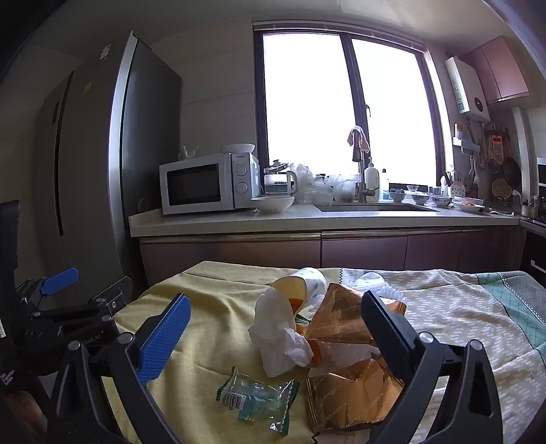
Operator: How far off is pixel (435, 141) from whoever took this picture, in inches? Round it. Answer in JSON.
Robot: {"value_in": 46}
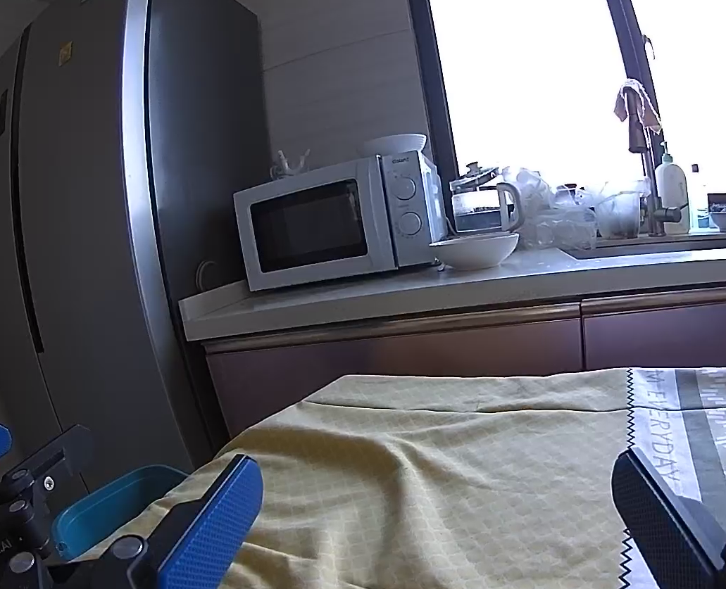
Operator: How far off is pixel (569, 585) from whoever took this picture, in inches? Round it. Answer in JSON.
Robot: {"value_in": 7}
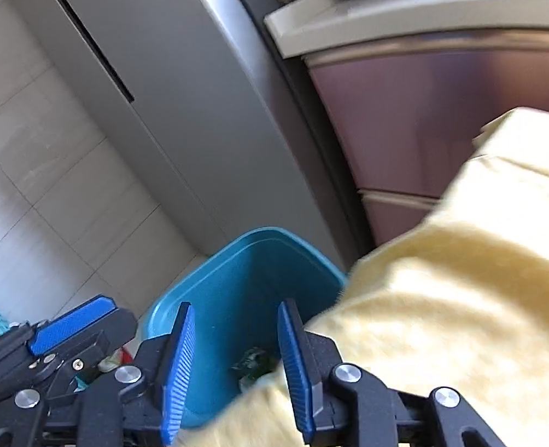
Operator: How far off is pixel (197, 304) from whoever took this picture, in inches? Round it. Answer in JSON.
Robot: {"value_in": 15}
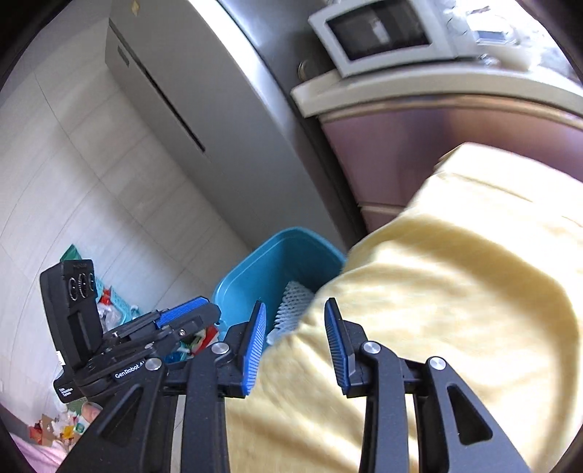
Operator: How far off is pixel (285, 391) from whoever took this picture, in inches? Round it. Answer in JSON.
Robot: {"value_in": 6}
